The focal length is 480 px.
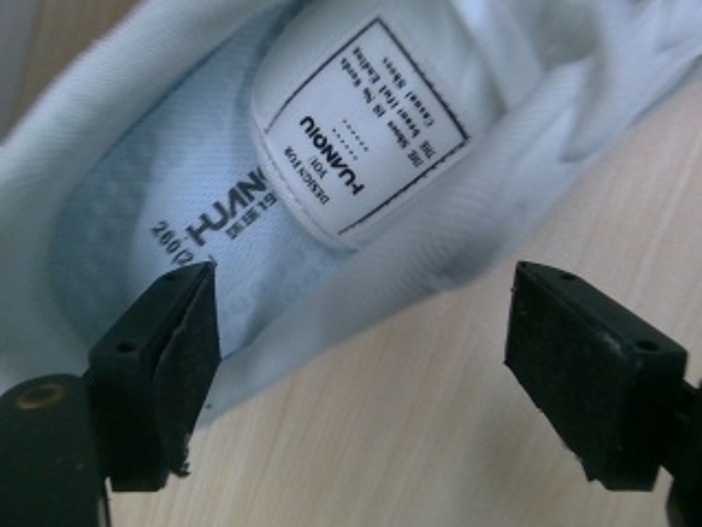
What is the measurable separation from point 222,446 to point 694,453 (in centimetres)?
16.1

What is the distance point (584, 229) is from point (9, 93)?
0.213 m

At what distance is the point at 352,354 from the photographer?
0.184 meters

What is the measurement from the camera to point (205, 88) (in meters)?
0.138

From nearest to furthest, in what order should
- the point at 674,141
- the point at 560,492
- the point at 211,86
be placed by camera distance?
the point at 211,86 < the point at 674,141 < the point at 560,492

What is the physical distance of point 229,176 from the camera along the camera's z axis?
140 millimetres

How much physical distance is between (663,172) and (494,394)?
4.00 inches

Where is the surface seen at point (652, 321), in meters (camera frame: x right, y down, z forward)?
(0.113, 0.022, 0.187)

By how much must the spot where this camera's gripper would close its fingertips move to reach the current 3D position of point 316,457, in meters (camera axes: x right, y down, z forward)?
(-0.015, 0.070, 0.076)

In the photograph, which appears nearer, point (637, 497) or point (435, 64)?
point (435, 64)

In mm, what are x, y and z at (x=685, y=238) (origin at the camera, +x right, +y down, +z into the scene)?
(122, -9, 182)

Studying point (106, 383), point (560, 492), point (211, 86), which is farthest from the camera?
point (560, 492)

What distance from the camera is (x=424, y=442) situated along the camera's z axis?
19.1 centimetres

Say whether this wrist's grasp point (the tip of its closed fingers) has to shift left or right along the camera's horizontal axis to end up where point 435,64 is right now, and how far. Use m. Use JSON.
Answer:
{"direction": "right", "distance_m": 0.023}

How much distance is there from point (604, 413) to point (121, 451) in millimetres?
72

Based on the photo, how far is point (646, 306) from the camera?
186mm

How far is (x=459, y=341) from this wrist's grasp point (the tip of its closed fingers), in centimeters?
8.4

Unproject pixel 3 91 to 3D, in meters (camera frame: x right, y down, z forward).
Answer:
(-0.123, -0.061, 0.159)

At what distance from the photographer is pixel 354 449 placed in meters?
0.190

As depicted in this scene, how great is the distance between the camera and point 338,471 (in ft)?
0.627

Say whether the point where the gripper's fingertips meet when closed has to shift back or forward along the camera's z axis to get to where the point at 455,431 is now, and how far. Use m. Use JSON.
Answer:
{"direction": "forward", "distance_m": 0.077}

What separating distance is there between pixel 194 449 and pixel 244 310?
3.06 inches

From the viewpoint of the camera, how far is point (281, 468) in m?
0.190

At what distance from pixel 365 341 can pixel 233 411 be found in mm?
59

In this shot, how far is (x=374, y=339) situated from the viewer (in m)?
0.184

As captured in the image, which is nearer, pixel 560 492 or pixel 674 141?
pixel 674 141

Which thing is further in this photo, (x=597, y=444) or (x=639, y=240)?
(x=639, y=240)
